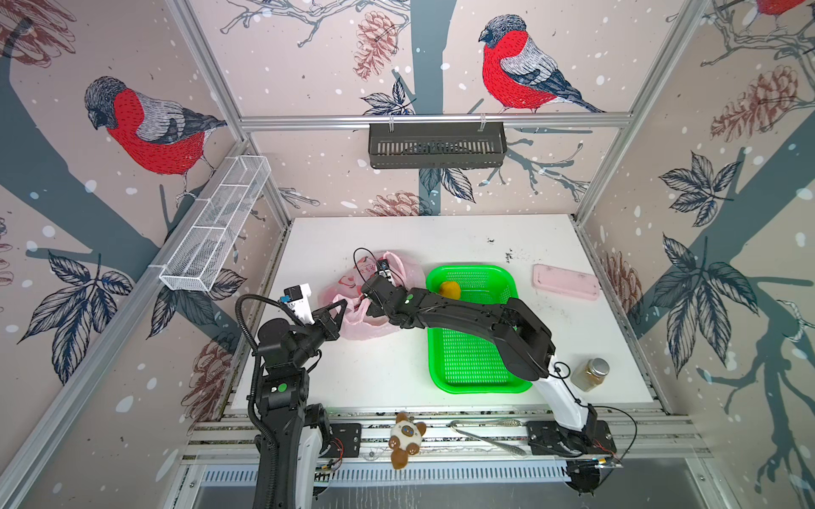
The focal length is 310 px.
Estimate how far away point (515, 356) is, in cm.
52.7
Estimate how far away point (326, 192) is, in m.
1.199
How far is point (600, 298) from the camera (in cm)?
101.3
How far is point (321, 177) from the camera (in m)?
1.143
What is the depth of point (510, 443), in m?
0.753
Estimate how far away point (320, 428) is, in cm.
65.6
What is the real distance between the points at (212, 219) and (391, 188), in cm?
60.2
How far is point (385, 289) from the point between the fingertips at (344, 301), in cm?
12.5
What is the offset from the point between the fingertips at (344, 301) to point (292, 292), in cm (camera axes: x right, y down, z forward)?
-9.1, -3.7, -9.4
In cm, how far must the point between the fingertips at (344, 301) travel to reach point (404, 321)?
18.1
